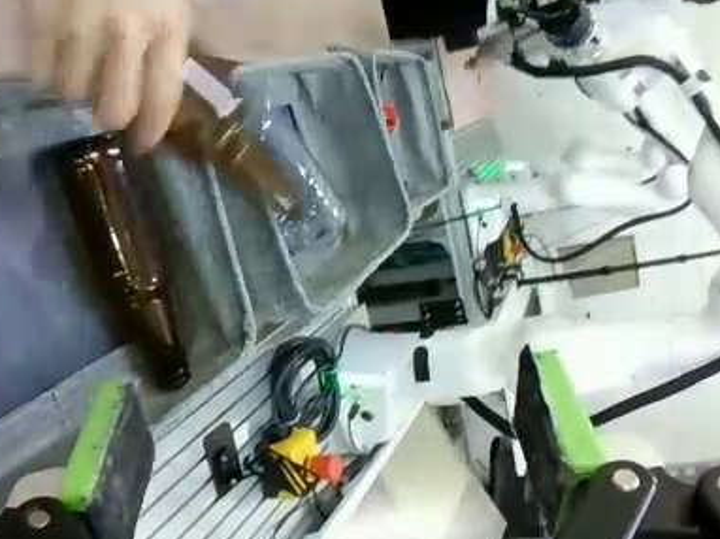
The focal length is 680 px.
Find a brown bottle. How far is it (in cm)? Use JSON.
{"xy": [97, 172], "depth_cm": 45.2}
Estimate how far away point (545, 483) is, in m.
0.111
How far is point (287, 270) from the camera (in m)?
0.548
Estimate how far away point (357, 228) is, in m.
0.818
